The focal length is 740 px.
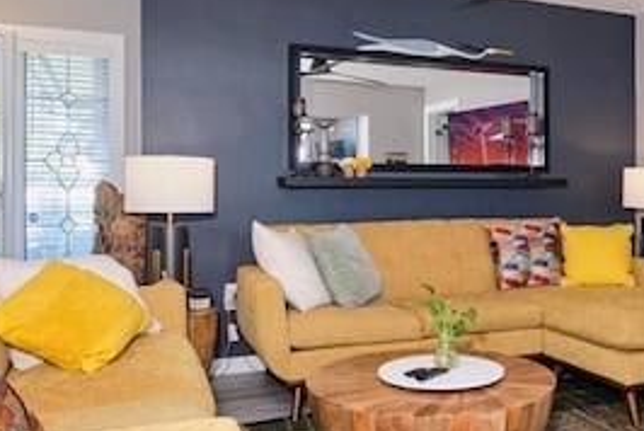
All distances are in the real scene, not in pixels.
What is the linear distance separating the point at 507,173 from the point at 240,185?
5.78 ft

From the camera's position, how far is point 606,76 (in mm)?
5136

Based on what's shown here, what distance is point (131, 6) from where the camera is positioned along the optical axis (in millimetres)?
5524

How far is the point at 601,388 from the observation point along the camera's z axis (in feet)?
12.3

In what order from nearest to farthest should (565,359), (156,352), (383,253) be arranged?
(156,352)
(565,359)
(383,253)

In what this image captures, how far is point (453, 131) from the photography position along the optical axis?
4.87 meters

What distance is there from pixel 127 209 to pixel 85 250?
64.2 inches

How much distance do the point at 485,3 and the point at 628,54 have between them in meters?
1.21

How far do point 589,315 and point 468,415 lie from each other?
148 cm

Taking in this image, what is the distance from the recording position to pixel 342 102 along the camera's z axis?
4.70 m

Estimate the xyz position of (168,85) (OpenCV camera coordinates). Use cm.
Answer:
(-80, -72, 444)

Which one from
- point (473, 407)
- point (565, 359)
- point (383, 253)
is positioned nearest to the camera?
point (473, 407)

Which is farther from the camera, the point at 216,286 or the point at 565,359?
the point at 216,286

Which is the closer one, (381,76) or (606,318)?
(606,318)

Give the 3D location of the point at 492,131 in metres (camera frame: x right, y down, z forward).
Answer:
(1.17, -0.57, 4.95)

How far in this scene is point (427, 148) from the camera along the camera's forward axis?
15.9 ft

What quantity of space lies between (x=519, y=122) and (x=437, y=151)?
66 cm

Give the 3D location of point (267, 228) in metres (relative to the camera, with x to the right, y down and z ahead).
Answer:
(-0.25, 0.07, 4.05)

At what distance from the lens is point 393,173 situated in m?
4.79

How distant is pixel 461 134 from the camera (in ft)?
16.1

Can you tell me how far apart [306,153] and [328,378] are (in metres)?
2.16

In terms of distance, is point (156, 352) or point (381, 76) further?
point (381, 76)

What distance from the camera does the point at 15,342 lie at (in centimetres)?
275
